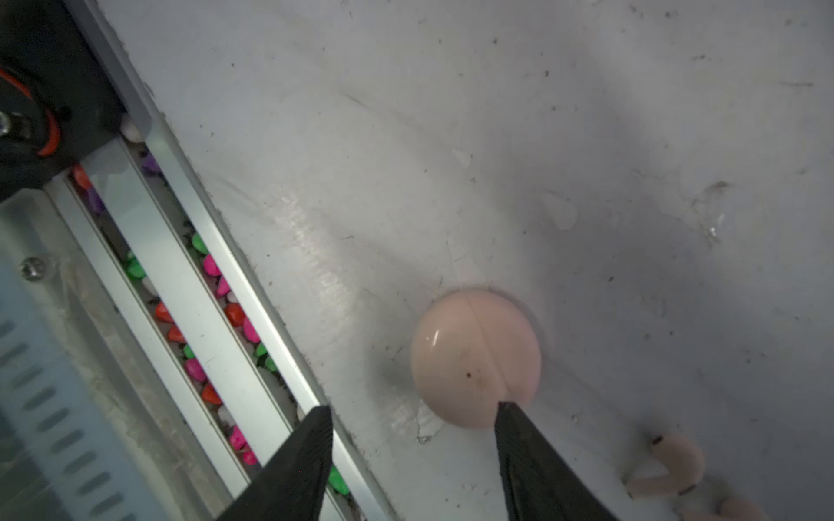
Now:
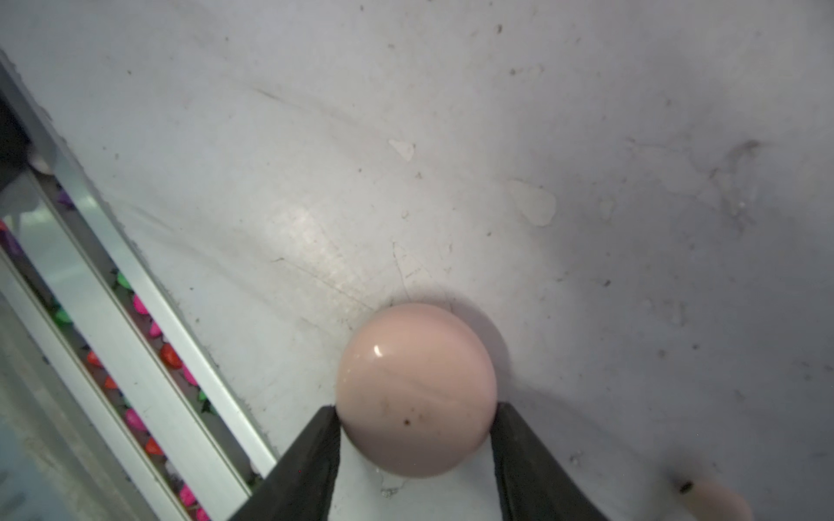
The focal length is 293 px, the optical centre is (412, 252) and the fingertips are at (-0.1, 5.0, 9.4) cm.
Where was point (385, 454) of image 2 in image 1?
[439, 403]
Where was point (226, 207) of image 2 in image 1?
[307, 189]
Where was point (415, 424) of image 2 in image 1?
[475, 380]
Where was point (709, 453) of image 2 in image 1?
[674, 416]
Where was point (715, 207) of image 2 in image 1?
[693, 228]
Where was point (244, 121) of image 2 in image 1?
[330, 119]
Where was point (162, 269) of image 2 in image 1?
[242, 236]
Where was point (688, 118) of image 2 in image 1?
[679, 159]
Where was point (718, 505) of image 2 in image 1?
[681, 454]
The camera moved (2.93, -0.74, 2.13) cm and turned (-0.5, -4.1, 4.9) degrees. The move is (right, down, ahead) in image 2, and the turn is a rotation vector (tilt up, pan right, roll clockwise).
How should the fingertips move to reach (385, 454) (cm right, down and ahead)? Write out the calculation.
Match in image 1: (439, 403)
Lens distortion: small
With the camera's turn undone = (439, 403) rotated by (0.5, 4.1, -4.9) degrees = (473, 398)
Parallax in x = 473 − 385 = 88 px
Pixels from centre = 473 − 412 = 61 px
Depth = (focal length × move right − pixels from centre × move ahead) ÷ parallax = (293 × 2.93 − 61 × 2.13) ÷ 88 = (858.49 − 129.93) ÷ 88 = 728.56 ÷ 88 = 8.3 cm
Right of the camera ≈ -0.7 cm
Down from the camera ≈ 5.4 cm
Offset = (right, down, depth) − fingertips = (-0.7, 5.4, 8.3) − (-0.1, 5.0, 9.4) = (-0.6, 0.4, -1.1) cm
Between the fingers? yes
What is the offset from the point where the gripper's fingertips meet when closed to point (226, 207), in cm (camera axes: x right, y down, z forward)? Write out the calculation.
Match in image 1: (307, 189)
Lens distortion: small
With the camera's turn undone = (307, 189) rotated by (0.5, 4.1, -4.9) degrees = (325, 196)
Parallax in x = 325 − 226 = 99 px
Pixels from centre = 325 − 412 = -87 px
Depth = (focal length × move right − pixels from centre × move ahead) ÷ parallax = (293 × 2.93 − (-87) × 2.13) ÷ 99 = (858.49 − (-185.31)) ÷ 99 = 1043.8 ÷ 99 = 10.5 cm
Right of the camera = (x − centre x) × depth ÷ focal length = (226 − 412) × 10.5 ÷ 293 = -6.7 cm
Down from the camera = (y − centre y) × depth ÷ focal length = (207 − 252) × 10.5 ÷ 293 = -1.6 cm
Offset = (right, down, depth) − fingertips = (-6.7, -1.6, 10.5) − (-0.1, 5.0, 9.4) = (-6.6, -6.6, 1.1) cm
Between the fingers? no
